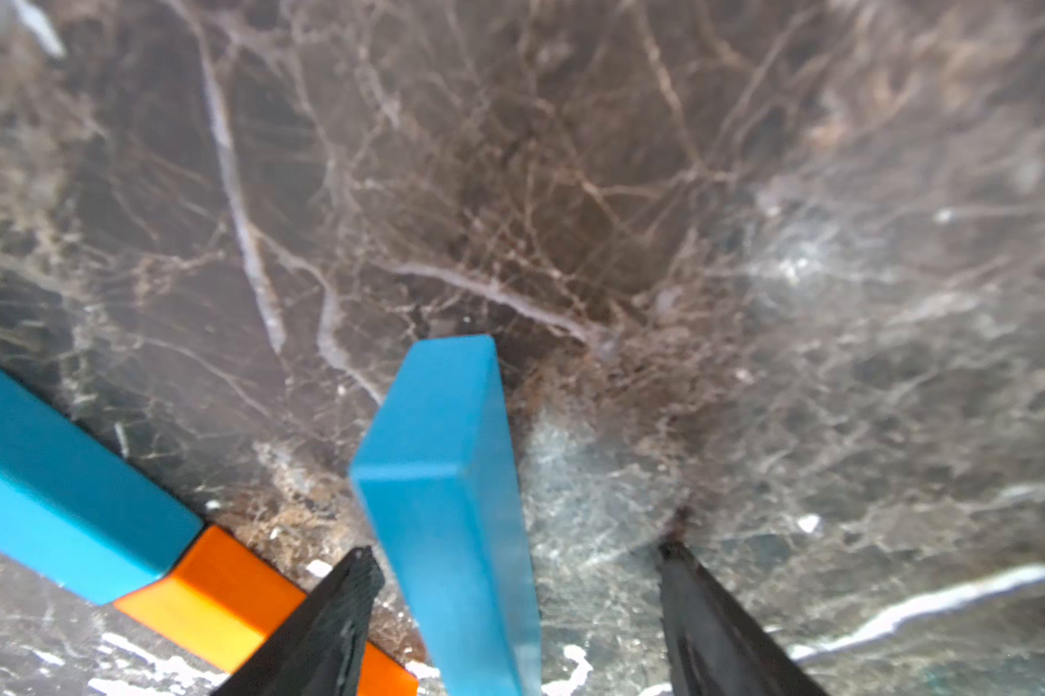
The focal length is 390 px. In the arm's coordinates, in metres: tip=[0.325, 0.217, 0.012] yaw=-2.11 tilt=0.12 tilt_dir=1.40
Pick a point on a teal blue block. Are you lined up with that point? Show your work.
Teal blue block: at (434, 479)
Spot straight below the gripper: (518, 553)
Error right in the picture ≈ -0.007 m
Error up in the picture ≈ 0.056 m
Picture right, in the arm's axes = (cos(yaw), sin(yaw)) = (cos(-2.11), sin(-2.11)) = (-0.513, -0.858)
Picture up, in the arm's axes = (-sin(yaw), cos(yaw)) = (0.858, -0.513)
Move = error right · picture right + error up · picture up = -0.007 · (-0.513, -0.858) + 0.056 · (0.858, -0.513) = (0.052, -0.023) m
New position = tip + move = (0.325, 0.217) + (0.052, -0.023) = (0.377, 0.194) m
Length of the move = √(0.052² + (-0.023)²) = 0.057 m
Lined up (within 0.02 m)? 0.057 ≥ 0.02, so no
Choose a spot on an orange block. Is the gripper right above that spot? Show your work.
Orange block: at (224, 600)
Spot straight below the gripper: (518, 553)
Error right in the picture ≈ -0.073 m
Error up in the picture ≈ -0.009 m
Picture right, in the arm's axes = (cos(yaw), sin(yaw)) = (cos(-2.11), sin(-2.11)) = (-0.513, -0.858)
Picture up, in the arm's axes = (-sin(yaw), cos(yaw)) = (0.858, -0.513)
Move = error right · picture right + error up · picture up = -0.073 · (-0.513, -0.858) + (-0.009) · (0.858, -0.513) = (0.030, 0.067) m
New position = tip + move = (0.325, 0.217) + (0.030, 0.067) = (0.355, 0.284) m
Length of the move = √(0.030² + 0.067²) = 0.073 m
Lined up (within 0.02 m)? 0.073 ≥ 0.02, so no
